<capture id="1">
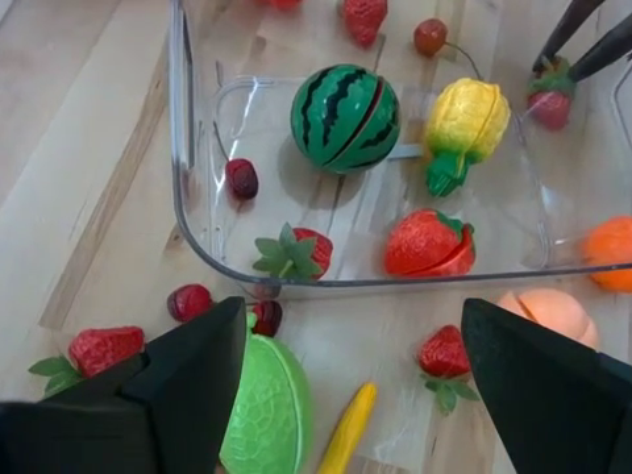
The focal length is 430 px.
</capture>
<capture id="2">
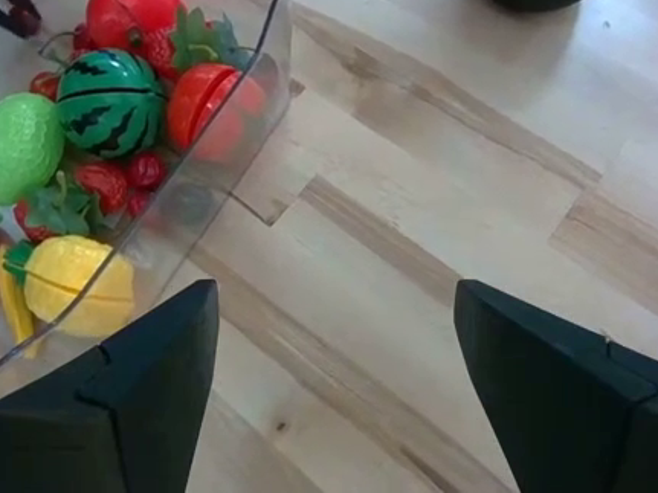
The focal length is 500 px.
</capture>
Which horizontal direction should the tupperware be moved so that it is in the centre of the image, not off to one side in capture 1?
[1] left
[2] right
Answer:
1
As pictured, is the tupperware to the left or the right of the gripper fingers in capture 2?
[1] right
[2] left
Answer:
2
